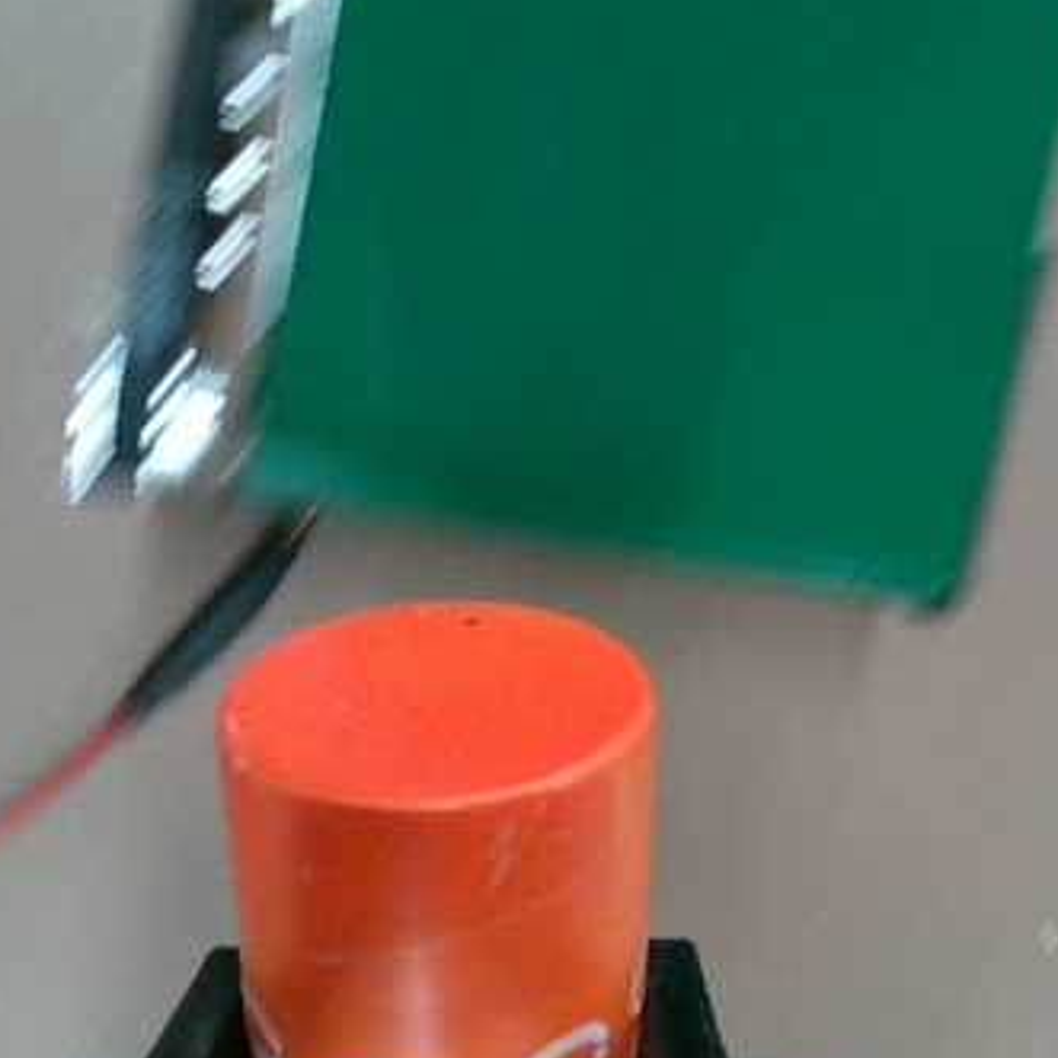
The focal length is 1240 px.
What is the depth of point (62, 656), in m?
0.293
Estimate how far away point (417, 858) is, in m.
0.110
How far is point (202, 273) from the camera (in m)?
0.229
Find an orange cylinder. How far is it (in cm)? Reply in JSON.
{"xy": [433, 759], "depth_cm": 11.6}
